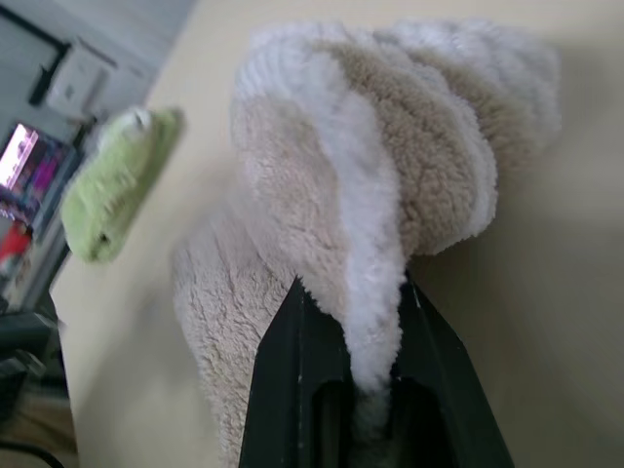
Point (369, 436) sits 61 millimeters from the camera.
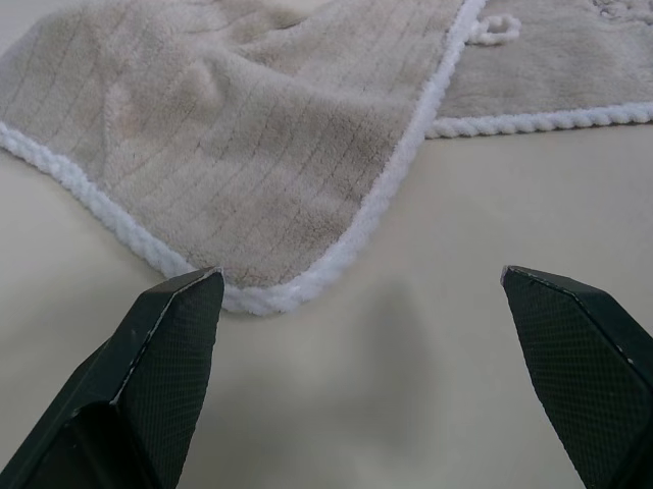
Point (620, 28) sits 233 millimeters from the camera.
